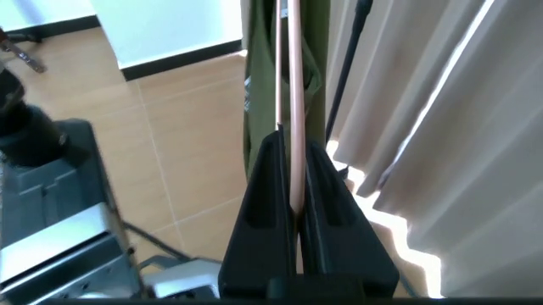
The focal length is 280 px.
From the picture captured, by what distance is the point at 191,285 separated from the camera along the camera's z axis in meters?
0.772

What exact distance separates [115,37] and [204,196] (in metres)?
1.126

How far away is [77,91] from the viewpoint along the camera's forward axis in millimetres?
1736

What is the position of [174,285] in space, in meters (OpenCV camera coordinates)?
(-0.268, 0.370, 0.768)

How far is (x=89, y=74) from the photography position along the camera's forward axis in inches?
72.16

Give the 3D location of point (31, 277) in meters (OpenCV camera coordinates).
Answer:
(-0.305, 0.158, 0.349)

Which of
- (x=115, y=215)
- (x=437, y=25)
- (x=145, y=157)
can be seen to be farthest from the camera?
(x=145, y=157)

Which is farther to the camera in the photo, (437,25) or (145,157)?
(145,157)

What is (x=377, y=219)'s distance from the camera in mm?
1075

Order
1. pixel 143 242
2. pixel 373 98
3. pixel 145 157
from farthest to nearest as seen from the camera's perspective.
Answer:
pixel 145 157 → pixel 143 242 → pixel 373 98

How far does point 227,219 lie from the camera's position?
3.774ft

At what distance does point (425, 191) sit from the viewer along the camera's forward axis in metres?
0.845

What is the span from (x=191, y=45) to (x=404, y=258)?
66.57 inches

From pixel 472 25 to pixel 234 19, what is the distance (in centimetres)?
152.5

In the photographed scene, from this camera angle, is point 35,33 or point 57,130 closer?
point 57,130

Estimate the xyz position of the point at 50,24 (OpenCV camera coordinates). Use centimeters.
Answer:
(-168.3, -99.9, 208.1)

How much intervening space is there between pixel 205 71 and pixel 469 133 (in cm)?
148.4

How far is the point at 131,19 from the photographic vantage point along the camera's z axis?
155.9 cm

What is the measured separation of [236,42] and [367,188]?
1342mm

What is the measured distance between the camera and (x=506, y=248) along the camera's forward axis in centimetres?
71.3

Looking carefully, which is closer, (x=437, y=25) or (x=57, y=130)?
(x=57, y=130)

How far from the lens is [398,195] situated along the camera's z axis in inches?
37.75

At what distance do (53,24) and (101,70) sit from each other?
2.367 feet
